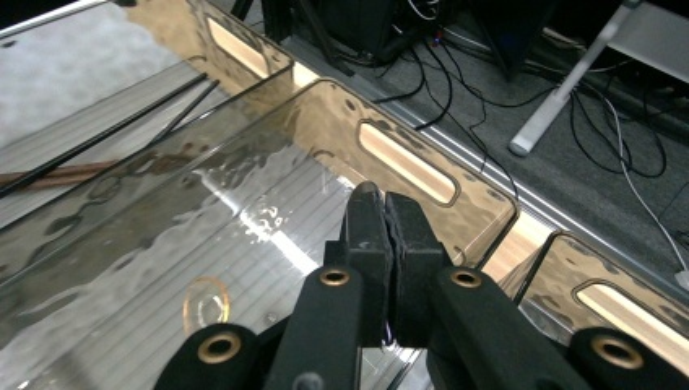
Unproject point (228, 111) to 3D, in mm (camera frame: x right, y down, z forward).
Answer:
(-73, -54, 223)

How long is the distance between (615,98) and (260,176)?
160.9 centimetres

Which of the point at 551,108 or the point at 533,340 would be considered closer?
the point at 533,340

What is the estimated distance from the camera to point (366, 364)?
21.4 centimetres

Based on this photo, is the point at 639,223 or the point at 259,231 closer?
the point at 259,231

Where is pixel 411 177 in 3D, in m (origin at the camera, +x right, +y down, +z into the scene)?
(0.048, -0.013, 0.250)

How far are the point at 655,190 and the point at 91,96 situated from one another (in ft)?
4.997

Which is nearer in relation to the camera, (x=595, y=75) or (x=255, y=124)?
(x=255, y=124)

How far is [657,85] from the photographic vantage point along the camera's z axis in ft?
4.542

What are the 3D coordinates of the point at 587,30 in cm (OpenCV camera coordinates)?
(105.8, -72.3, 151.8)

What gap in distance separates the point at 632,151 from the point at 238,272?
1.510 m

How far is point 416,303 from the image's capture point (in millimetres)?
78

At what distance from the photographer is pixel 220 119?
0.223 meters

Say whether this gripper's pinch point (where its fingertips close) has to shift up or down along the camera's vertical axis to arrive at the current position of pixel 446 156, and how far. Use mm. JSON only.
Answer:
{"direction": "up", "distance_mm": 32}

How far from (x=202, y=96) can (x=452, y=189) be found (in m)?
0.236

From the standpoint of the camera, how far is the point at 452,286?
6.8cm

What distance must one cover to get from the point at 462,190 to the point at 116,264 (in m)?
0.208

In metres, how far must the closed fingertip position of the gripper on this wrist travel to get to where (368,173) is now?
0.165

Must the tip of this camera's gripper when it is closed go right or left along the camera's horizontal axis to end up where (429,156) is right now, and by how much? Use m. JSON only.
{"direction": "right", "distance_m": 0.046}

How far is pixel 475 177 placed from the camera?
21.0 centimetres

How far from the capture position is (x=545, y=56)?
1.496m

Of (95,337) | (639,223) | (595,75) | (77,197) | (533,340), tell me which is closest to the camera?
(533,340)

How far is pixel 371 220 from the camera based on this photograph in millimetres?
92

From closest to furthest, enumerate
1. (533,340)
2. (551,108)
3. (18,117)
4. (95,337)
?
(533,340) → (95,337) → (18,117) → (551,108)

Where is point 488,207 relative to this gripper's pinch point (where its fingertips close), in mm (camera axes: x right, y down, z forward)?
(79, -2, 103)

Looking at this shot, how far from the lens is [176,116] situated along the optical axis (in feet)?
1.006

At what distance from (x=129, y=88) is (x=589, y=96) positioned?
5.265 feet
